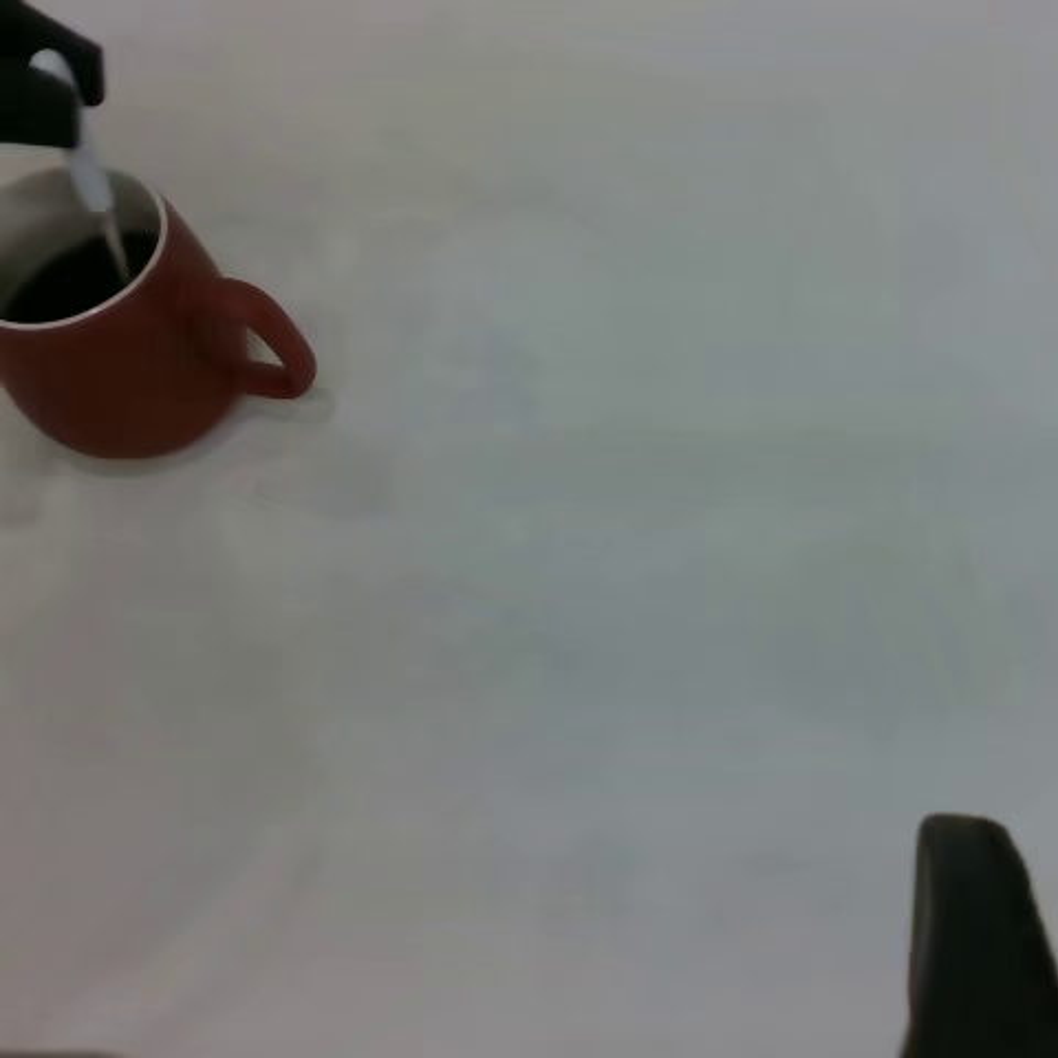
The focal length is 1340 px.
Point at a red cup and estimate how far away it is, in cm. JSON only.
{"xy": [124, 380], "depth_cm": 52.7}
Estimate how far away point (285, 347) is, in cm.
54.9
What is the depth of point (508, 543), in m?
0.549
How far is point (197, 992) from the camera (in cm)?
46.3
